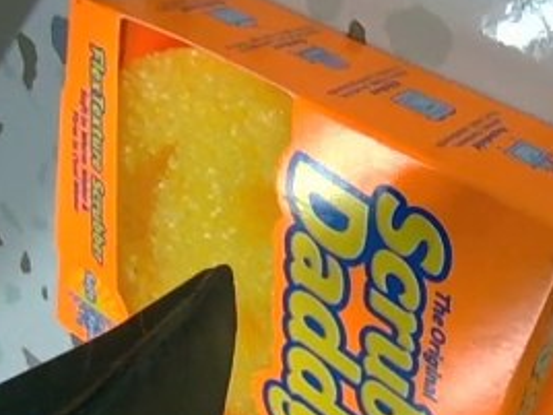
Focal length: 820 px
Prompt: Pixel <298, 100> vs pixel <166, 382>: is the first one farther from the camera? Yes or no?
Response: Yes

Prompt: Depth to pixel <355, 271>, please.
Response: About 17.1 centimeters

Prompt: From this vantage point, how far off is pixel <314, 228>?
Response: About 17.4 centimeters

Prompt: Which lies at a shorter distance from the camera: pixel <238, 257> or pixel <531, 180>?
Response: Pixel <531, 180>

Prompt: Determine whether pixel <104, 139> is positioned at a distance of less than 30 centimeters from the camera. Yes or no?
Response: Yes

Prompt: Please compute the straight-line distance between pixel <166, 382> and pixel <104, 139>.
Response: About 10.8 centimeters

